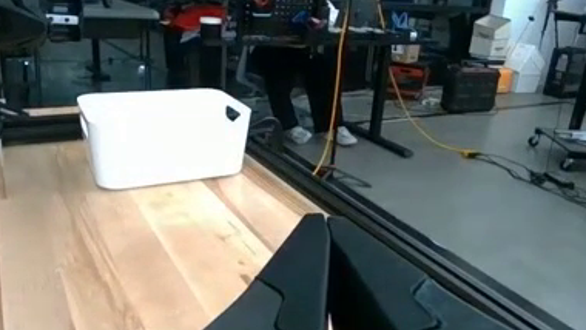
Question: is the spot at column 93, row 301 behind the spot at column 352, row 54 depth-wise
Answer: Nope

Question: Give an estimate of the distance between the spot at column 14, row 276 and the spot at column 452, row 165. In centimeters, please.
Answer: 315

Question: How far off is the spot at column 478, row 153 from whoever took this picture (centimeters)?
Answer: 353

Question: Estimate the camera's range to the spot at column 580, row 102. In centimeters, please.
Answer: 363

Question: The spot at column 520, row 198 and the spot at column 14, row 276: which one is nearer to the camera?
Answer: spot at column 14, row 276

